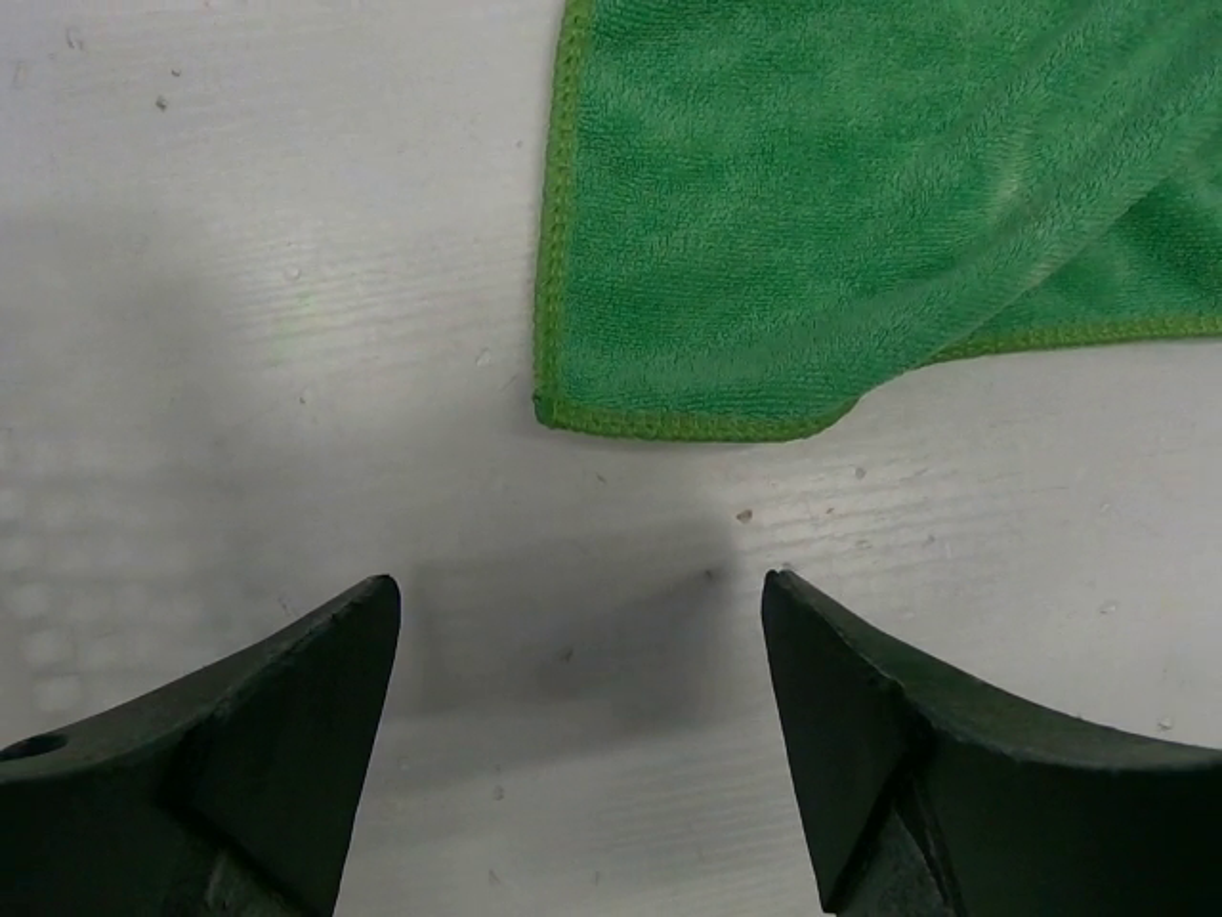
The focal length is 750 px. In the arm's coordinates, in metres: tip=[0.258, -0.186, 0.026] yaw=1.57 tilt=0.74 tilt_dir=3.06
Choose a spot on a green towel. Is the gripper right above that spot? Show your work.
Green towel: at (816, 199)
Where the gripper would land: (579, 569)
Error right in the picture ≈ 0.050 m
Error up in the picture ≈ 0.079 m
Picture right, in the arm's axes = (cos(yaw), sin(yaw)) = (cos(1.57), sin(1.57)) = (0.001, 1.000)
Picture up, in the arm's axes = (-sin(yaw), cos(yaw)) = (-1.000, 0.001)
Move = error right × picture right + error up × picture up = 0.050 × (0.001, 1.000) + 0.079 × (-1.000, 0.001) = (-0.079, 0.050) m
Target = tip + move = (0.258, -0.186) + (-0.079, 0.050) = (0.179, -0.136) m
Length of the move = √((-0.079)² + 0.050²) = 0.093 m
Lined up (within 0.02 m)? 0.093 ≥ 0.02, so no
